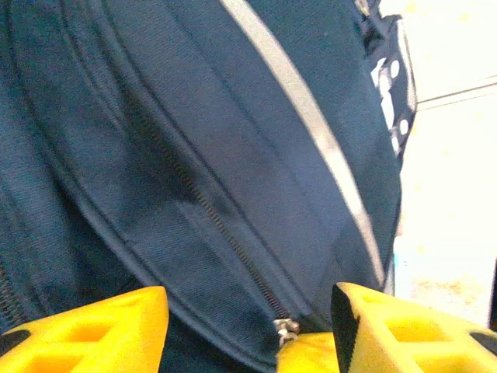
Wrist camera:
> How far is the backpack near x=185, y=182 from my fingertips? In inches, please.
1.8 in
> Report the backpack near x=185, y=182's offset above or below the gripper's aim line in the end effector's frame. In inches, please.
1.0 in up
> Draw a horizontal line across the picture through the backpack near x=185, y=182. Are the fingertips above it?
no
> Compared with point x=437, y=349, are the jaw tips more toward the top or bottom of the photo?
top
